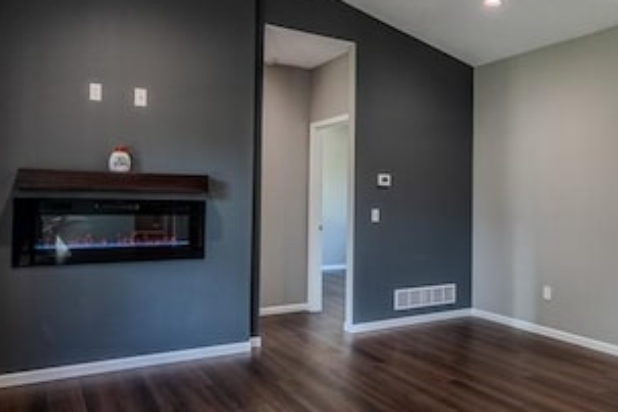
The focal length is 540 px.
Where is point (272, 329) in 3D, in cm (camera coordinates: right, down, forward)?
(-34, 118, 523)

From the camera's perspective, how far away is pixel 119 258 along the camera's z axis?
4.02m

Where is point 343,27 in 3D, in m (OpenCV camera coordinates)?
(0.33, -1.67, 4.99)

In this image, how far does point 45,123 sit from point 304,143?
9.39 feet

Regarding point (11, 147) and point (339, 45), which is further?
point (339, 45)

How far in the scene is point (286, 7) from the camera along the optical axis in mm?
4692

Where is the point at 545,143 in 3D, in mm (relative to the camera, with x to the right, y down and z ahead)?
(2258, -596, 5014)

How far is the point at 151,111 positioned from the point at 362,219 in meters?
2.15

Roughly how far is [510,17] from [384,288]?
2747 mm

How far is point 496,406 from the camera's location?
3336mm

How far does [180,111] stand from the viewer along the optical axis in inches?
165

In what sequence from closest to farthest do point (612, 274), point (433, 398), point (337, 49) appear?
point (433, 398), point (612, 274), point (337, 49)

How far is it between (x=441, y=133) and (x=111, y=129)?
10.7 feet

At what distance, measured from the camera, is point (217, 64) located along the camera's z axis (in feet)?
14.1

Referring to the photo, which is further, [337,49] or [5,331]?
[337,49]

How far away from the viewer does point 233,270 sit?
4389 mm

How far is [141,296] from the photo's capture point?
13.5ft

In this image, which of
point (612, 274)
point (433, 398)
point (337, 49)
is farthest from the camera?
point (337, 49)

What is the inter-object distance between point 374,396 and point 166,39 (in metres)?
2.99

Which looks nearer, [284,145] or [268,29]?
[268,29]

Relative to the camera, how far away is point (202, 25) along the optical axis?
13.9ft

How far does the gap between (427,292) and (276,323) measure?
157 centimetres

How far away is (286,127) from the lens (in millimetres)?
5982
